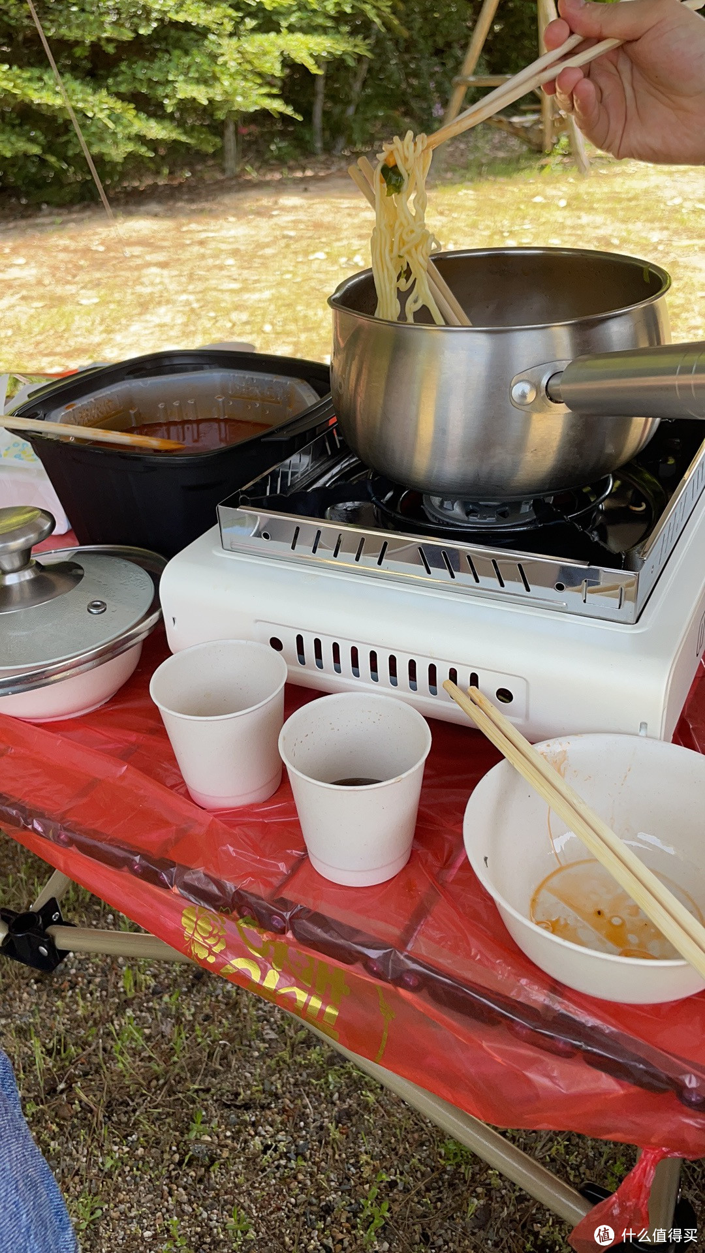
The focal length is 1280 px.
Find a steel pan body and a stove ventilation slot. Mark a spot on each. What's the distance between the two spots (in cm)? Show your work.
Steel pan body: pixel (472, 371), depth ≈ 61.4 cm
Stove ventilation slot: pixel (385, 671), depth ≈ 65.5 cm
Difference in the image plane ≈ 15.0 cm
Depth difference = 65.5 - 61.4 = 4.1 cm
Total distance = sqrt(difference in the image plane^2 + depth difference^2) = sqrt(15.0^2 + 4.1^2) = 15.6 cm
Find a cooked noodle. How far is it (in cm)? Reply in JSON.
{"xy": [404, 233], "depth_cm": 68.7}
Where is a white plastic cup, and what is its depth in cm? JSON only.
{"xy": [359, 810], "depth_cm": 56.4}
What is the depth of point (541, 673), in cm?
60.6
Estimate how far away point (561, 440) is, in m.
0.633
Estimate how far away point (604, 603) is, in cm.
60.8
